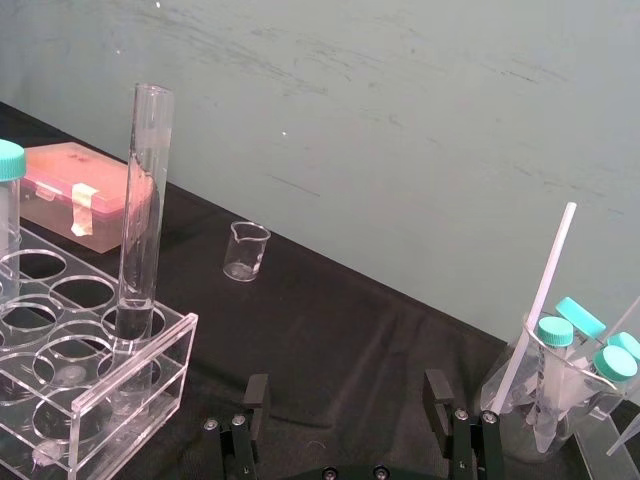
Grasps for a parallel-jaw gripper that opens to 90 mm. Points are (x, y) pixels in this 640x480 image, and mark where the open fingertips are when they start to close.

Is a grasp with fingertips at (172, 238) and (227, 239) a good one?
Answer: No

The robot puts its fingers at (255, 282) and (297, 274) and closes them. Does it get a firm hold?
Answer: No

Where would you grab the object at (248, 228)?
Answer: [[214, 248], [272, 263]]

